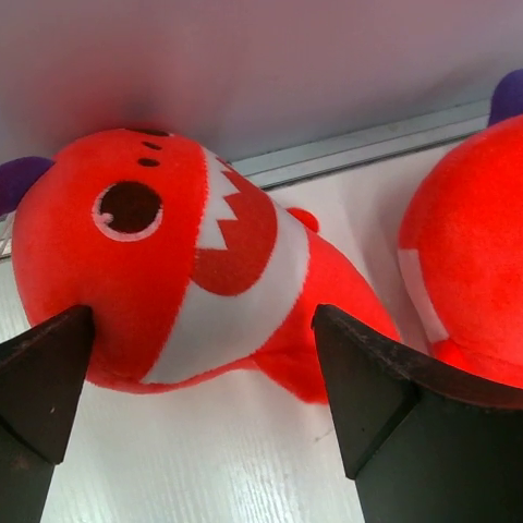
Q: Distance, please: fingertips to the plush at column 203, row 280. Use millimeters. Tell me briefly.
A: The plush at column 203, row 280 sits 12mm from the gripper's fingertips.
